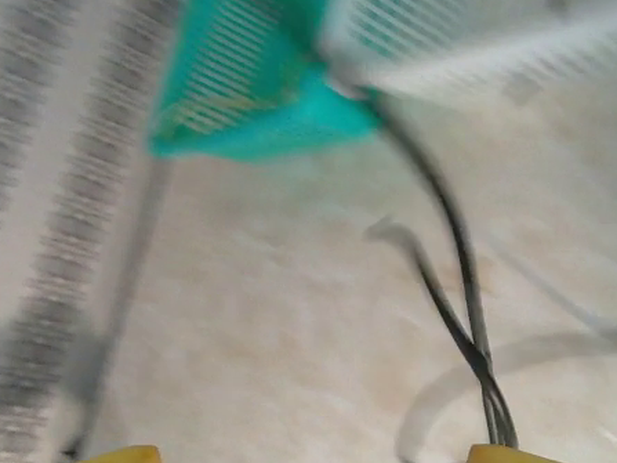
Would you say the point at (613, 384) is behind the point at (15, 173), depth-wise, from the camera's view? Write 1 for yes and 0 for no. 0
Would you say the point at (347, 225) is behind the point at (104, 436), depth-wise, from the camera's view? Write 1 for yes and 0 for no. 0
For this image, determine the depth of the point at (25, 97). Tell me briefly. About 73.0 cm.
Depth of the point at (104, 387) from the viewer? Tell me briefly. Around 70.6 cm.
Tell me how far it is between the point at (104, 436) and the point at (15, 173). Tell me briefly. ~36.0 cm
Camera distance of the point at (64, 387)? Tell me briefly. Estimated at 74.6 cm.
